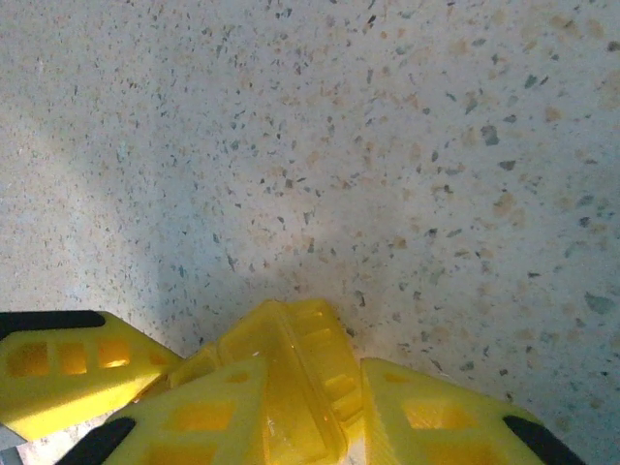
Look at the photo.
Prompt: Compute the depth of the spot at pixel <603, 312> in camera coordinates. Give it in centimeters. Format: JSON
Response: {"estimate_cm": 7.2}

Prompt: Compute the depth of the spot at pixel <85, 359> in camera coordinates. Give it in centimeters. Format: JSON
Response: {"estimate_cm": 11.8}

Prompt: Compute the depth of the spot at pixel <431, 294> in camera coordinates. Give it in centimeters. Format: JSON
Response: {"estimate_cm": 9.3}

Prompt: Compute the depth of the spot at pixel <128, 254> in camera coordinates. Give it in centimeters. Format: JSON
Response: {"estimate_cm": 18.3}

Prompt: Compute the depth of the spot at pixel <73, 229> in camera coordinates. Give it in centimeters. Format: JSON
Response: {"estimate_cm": 22.2}

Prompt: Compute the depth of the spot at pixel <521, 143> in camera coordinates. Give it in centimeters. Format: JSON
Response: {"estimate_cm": 7.9}

